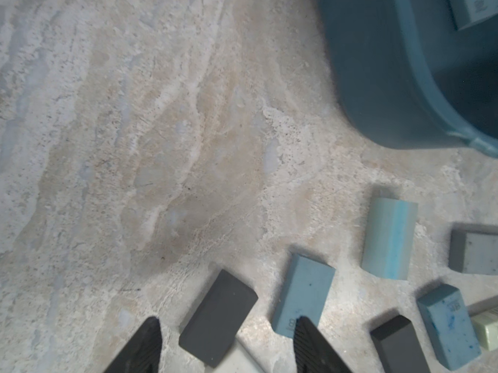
the dark eraser at (228, 302) distance along gripper axis (inches) = 1.3
jaw tips to the blue eraser at (309, 276) forward along the gripper's axis (inches) = 1.7
lateral correction for the blue eraser at (309, 276) (inches; count right as positive) = +1.8
